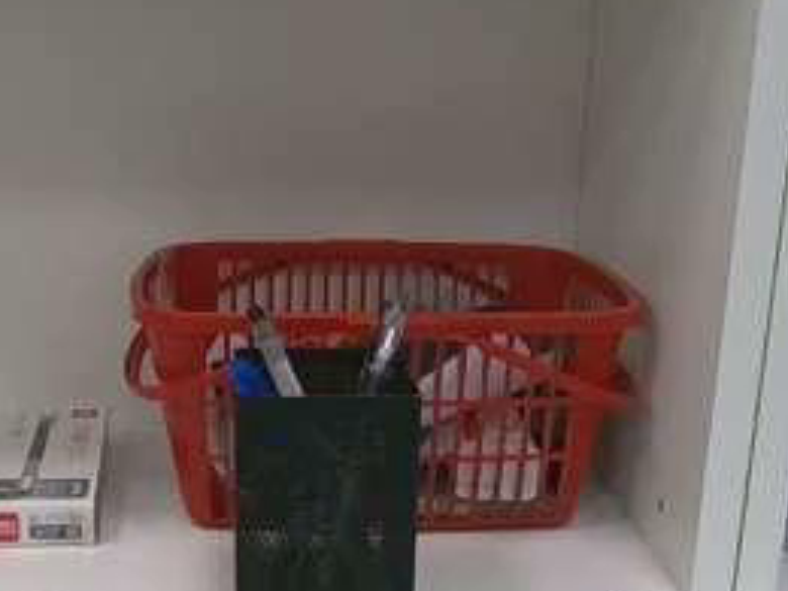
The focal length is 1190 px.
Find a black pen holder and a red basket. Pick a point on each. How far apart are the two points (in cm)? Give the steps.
Black pen holder: at (325, 462), depth ≈ 45.5 cm
Red basket: at (513, 325), depth ≈ 54.5 cm
Gap across the image ≈ 10.5 cm
Depth gap = 54.5 - 45.5 = 9.0 cm
Straight-line distance = √(gap across the image² + depth gap²) = √(10.5² + 9.0²) = 13.8 cm
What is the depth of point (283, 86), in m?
0.690
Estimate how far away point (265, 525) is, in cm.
46.2
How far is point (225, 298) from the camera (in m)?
0.708
